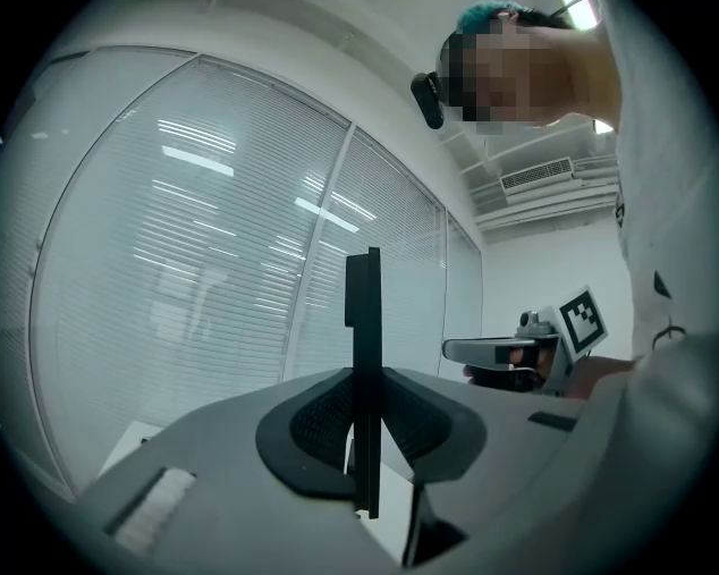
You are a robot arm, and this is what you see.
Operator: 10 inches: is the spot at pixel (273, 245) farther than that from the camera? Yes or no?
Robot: yes
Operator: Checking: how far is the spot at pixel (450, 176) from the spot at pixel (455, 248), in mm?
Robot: about 973 millimetres
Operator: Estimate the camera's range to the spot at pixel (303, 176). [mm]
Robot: about 659 millimetres
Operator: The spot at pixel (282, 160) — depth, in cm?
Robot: about 60.3 centimetres
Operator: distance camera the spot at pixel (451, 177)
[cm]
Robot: about 166.3 centimetres
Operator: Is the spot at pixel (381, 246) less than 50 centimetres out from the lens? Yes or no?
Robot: no
